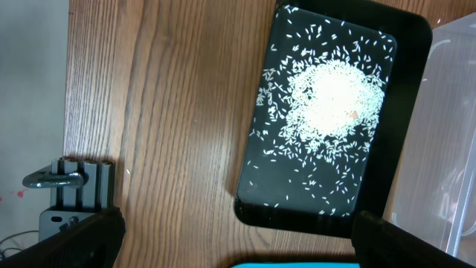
the white rice distance along gripper axis ... 225 millimetres
tool tip to the black tray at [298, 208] along axis ... 174 millimetres
the white rice left/right of gripper ... right
